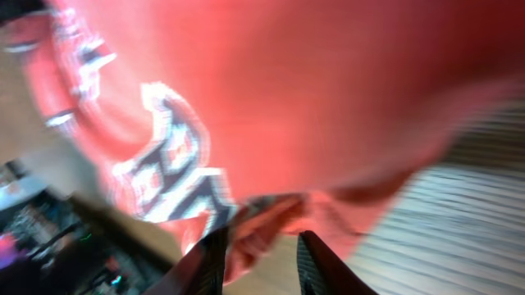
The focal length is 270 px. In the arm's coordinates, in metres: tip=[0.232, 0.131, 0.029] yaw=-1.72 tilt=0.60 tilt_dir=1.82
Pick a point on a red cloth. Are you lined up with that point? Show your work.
Red cloth: at (399, 66)
Spot straight below the gripper: (308, 176)
Error right in the image ≈ 0.023 m
Error up in the image ≈ 0.057 m
Image right, in the arm's axes = (cos(yaw), sin(yaw)) = (cos(-1.72), sin(-1.72)) = (-0.149, -0.989)
Image up, in the arm's axes = (-sin(yaw), cos(yaw)) = (0.989, -0.149)
Move = error right × image right + error up × image up = 0.023 × (-0.149, -0.989) + 0.057 × (0.989, -0.149) = (0.053, -0.031) m
Target = tip + move = (0.232, 0.131) + (0.053, -0.031) = (0.285, 0.100) m
Distance to move = √(0.053² + (-0.031)²) = 0.061 m
Lined up (within 0.02 m)? 0.061 ≥ 0.02, so no
